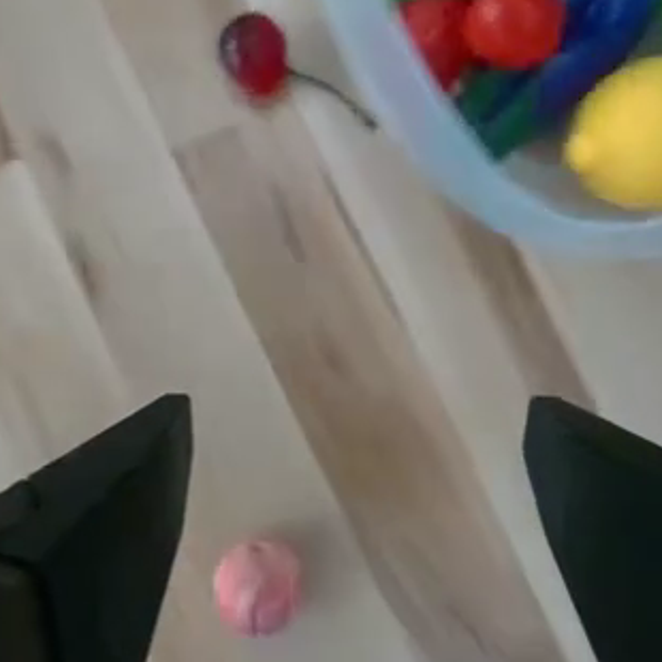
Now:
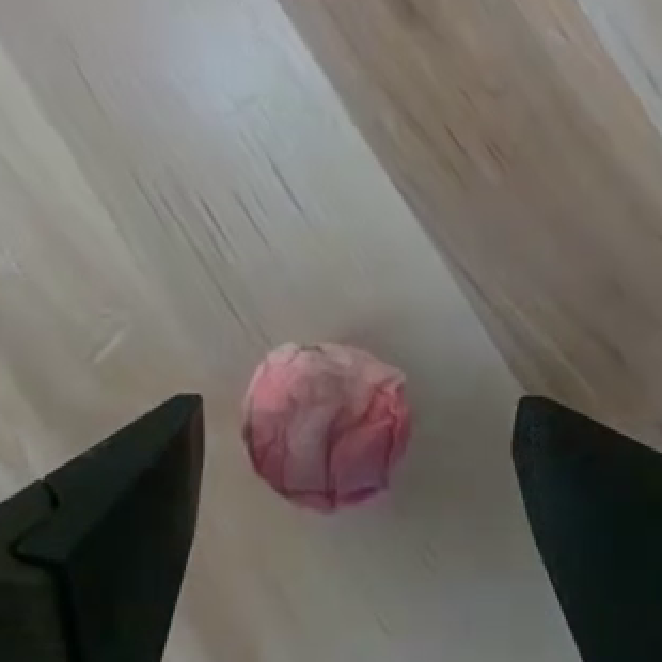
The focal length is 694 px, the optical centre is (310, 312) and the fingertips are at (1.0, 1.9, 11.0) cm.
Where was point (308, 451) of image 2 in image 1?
[245, 608]
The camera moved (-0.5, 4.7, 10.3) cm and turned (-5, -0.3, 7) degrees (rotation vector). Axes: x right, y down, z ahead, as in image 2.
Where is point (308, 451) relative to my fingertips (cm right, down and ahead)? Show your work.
In image 1: (245, 608)
Lens distortion: small
With the camera's turn undone = (245, 608) rotated by (5, 0.3, -7) degrees = (282, 544)
Disparity in y = 544 - 451 = 93 px
Pixels from centre = 544 - 312 = 232 px
Depth = (focal length * move down - pixels from centre * move ahead) / disparity = (694 * 4.7 - 232 * 10.3) / 93 = (3261.8 - 2389.6) / 93 = 872.2 / 93 = 9.4 cm
Right of the camera = (x - centre x) * depth / focal length = (308 - 310) * 9.4 / 694 = 0.0 cm
Down from the camera = (y - centre y) * depth / focal length = (451 - 312) * 9.4 / 694 = 1.9 cm
Offset = (right, down, depth) - fingertips = (0.0, 1.9, 9.4) - (1.0, 1.9, 11.0) = (-1.0, 0.0, -1.6) cm
Between the fingers? yes
